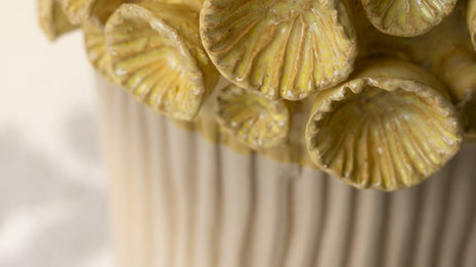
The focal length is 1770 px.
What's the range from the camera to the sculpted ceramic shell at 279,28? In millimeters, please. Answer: About 484 mm from the camera.
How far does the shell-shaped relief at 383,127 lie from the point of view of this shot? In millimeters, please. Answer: Somewhere near 504 mm.
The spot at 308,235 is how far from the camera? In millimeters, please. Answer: That's 541 mm.
